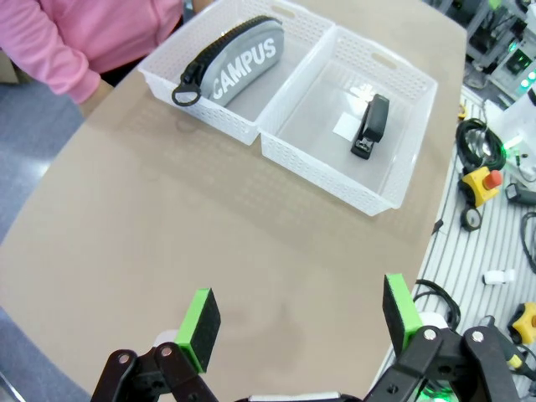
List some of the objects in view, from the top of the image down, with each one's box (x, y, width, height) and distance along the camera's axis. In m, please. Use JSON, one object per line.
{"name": "white plastic basket", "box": [138, 0, 195, 145], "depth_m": 0.443}
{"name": "gray pencil case", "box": [172, 16, 112, 90], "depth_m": 0.435}
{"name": "white plastic basket", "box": [259, 27, 178, 189], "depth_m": 0.476}
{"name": "black stapler", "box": [351, 94, 38, 66], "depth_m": 0.437}
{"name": "white paper piece", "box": [332, 112, 29, 30], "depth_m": 0.489}
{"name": "black cable coil", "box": [456, 118, 50, 55], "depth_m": 0.661}
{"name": "black cable coil", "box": [414, 279, 47, 52], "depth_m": 0.521}

